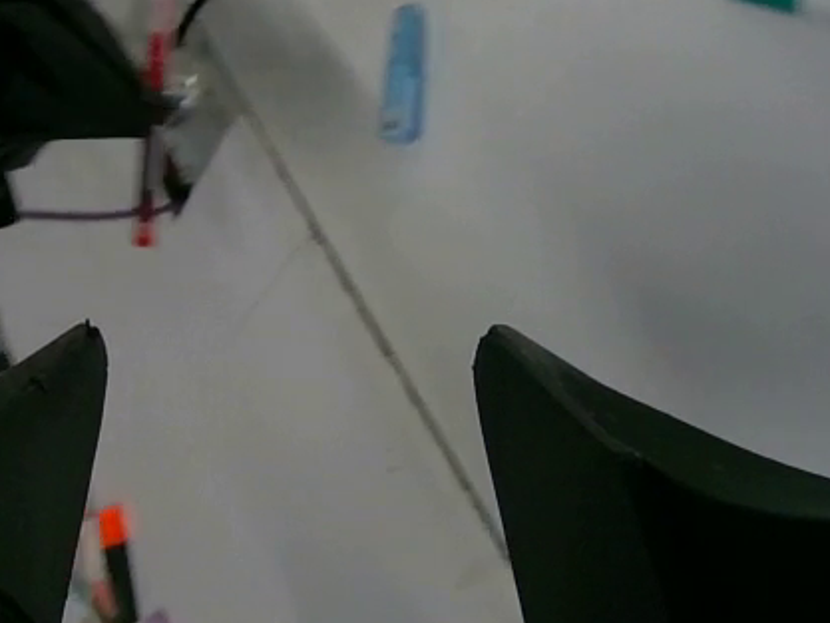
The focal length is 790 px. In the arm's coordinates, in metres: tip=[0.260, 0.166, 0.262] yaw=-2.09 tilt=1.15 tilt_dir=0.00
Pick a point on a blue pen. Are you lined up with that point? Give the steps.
Blue pen: at (407, 48)
Where the gripper would land if lowered straight down: (774, 301)
Error right in the picture: about -0.195 m
Error up in the picture: about 0.150 m
Picture right, in the arm's axes = (cos(yaw), sin(yaw)) = (cos(-2.09), sin(-2.09)) = (-0.496, -0.868)
Picture up, in the arm's axes = (-sin(yaw), cos(yaw)) = (0.868, -0.496)
Move = error right * picture right + error up * picture up = -0.195 * (-0.496, -0.868) + 0.150 * (0.868, -0.496) = (0.227, 0.095) m
Target = tip + move = (0.260, 0.166) + (0.227, 0.095) = (0.487, 0.261) m
Distance to move = sqrt(0.227^2 + 0.095^2) = 0.246 m
Lined up (within 0.02 m)? 0.246 >= 0.02, so no
